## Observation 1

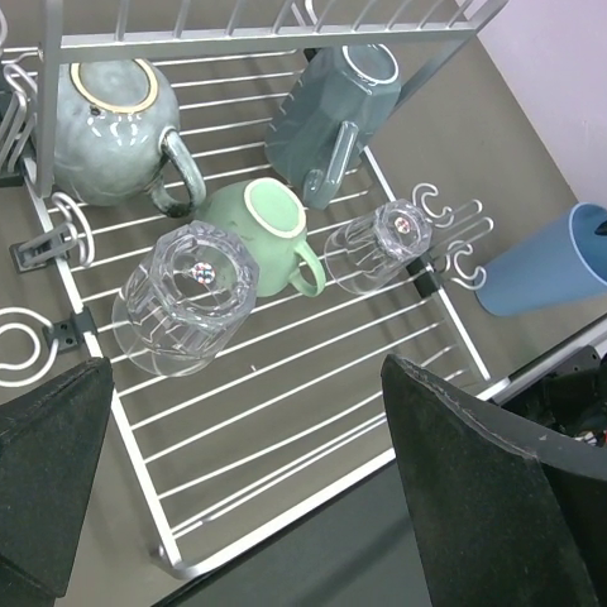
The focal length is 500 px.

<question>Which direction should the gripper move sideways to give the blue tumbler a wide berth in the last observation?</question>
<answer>left</answer>
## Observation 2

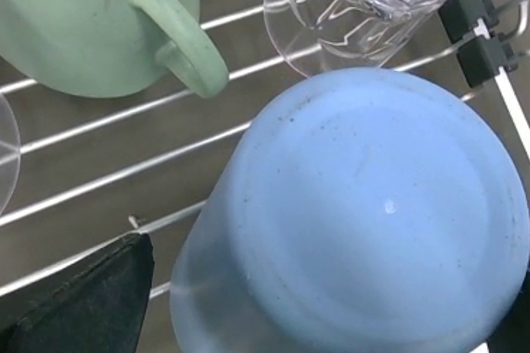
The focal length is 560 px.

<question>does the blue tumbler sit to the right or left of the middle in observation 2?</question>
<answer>right</answer>
